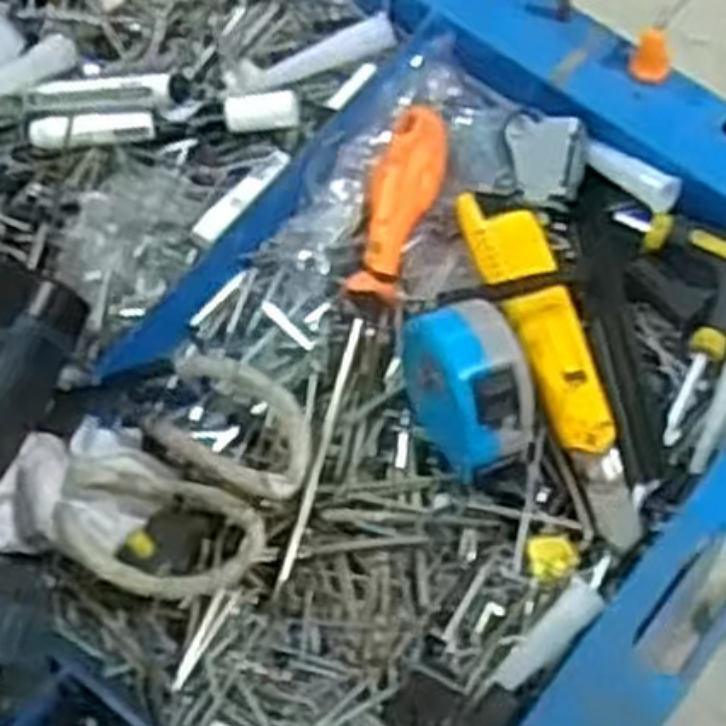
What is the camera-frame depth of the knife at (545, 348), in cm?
61.4
